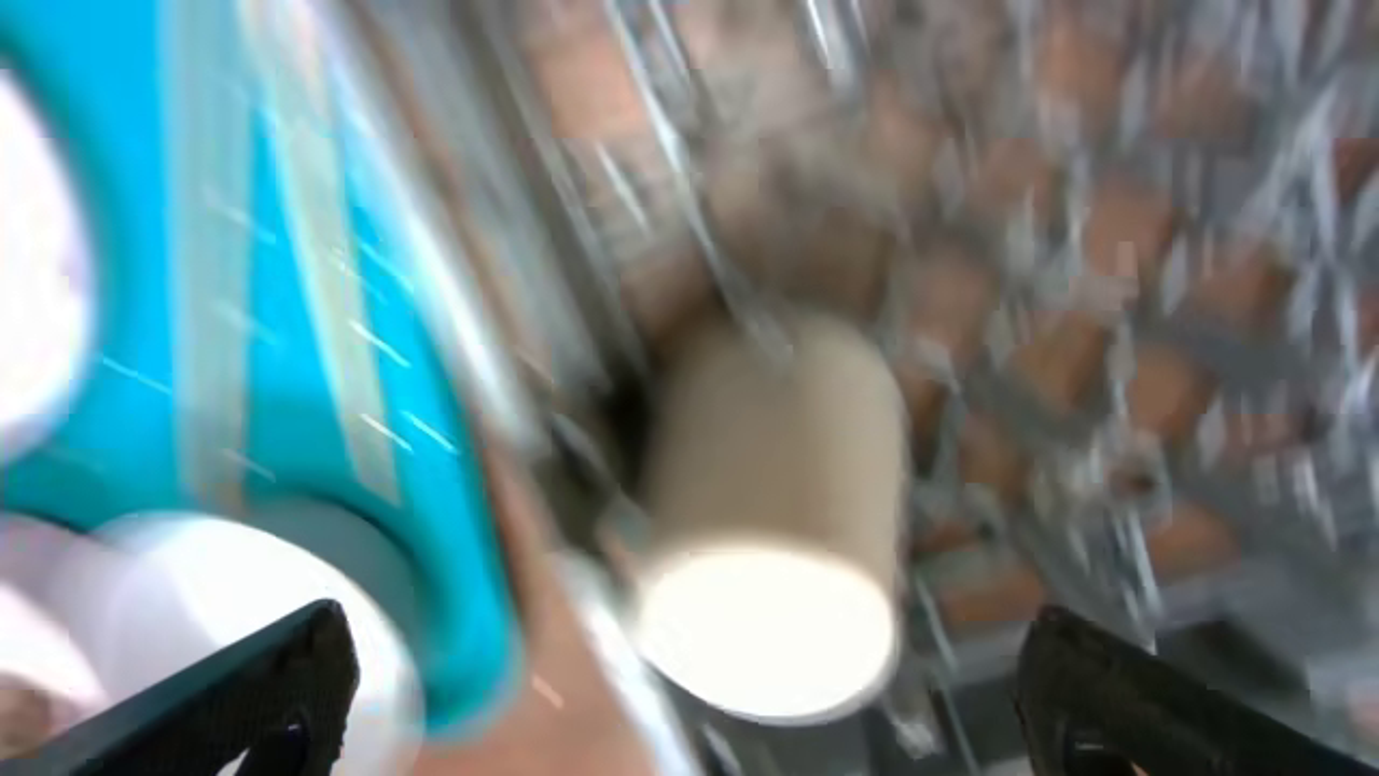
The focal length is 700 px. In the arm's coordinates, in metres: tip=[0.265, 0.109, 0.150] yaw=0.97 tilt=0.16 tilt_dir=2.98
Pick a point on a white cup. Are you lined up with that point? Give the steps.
White cup: at (778, 537)
Spot straight below the gripper: (709, 429)
Error right in the picture ≈ 0.016 m
Error up in the picture ≈ -0.009 m
Picture right, in the arm's axes = (cos(yaw), sin(yaw)) = (cos(0.97), sin(0.97)) = (0.565, 0.825)
Picture up, in the arm's axes = (-sin(yaw), cos(yaw)) = (-0.825, 0.565)
Move = error right × picture right + error up × picture up = 0.016 × (0.565, 0.825) + (-0.009) × (-0.825, 0.565) = (0.016, 0.008) m
New position = tip + move = (0.265, 0.109) + (0.016, 0.008) = (0.281, 0.117) m
Length of the move = √(0.016² + 0.008²) = 0.018 m
Lined up (within 0.02 m)? 0.018 < 0.02, so yes
